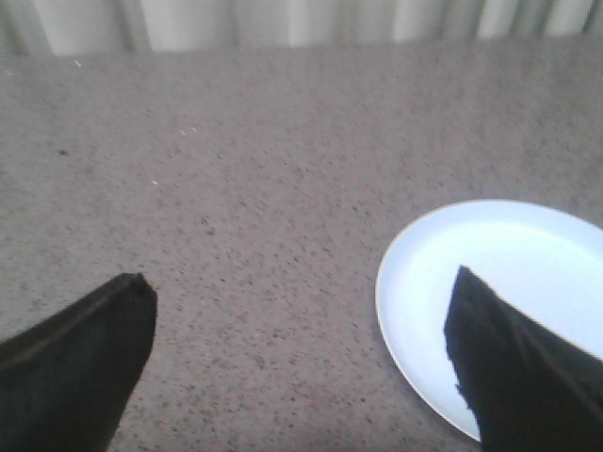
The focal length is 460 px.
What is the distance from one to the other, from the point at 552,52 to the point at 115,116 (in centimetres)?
50.0

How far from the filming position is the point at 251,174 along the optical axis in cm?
41.5

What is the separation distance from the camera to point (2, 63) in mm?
593

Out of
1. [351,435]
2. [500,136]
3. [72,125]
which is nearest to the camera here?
[351,435]

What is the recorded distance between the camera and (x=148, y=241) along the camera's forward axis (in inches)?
14.37

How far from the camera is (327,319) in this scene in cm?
30.9

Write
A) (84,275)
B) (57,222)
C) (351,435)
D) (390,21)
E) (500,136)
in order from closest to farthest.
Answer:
(351,435), (84,275), (57,222), (500,136), (390,21)

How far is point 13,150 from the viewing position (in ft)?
1.500

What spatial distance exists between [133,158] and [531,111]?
0.391 meters

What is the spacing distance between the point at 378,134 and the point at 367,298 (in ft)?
0.614

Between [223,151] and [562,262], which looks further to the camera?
[223,151]

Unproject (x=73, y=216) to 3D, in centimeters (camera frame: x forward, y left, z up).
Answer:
(38.8, 19.1, -0.9)

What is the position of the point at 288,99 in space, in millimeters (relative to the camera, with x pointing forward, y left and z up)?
(500, 15, 114)

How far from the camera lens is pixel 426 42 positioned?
579 mm

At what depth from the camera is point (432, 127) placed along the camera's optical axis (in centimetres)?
45.2

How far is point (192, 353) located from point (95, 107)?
32.9 cm

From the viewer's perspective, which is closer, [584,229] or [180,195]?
[584,229]

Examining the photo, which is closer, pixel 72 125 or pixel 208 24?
pixel 72 125

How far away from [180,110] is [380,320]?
0.325 meters

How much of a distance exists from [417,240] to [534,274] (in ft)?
0.272

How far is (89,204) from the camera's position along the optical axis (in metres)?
0.398

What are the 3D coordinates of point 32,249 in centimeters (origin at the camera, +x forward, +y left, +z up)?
(36.5, 21.2, -3.4)

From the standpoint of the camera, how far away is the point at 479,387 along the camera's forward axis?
9.1 centimetres
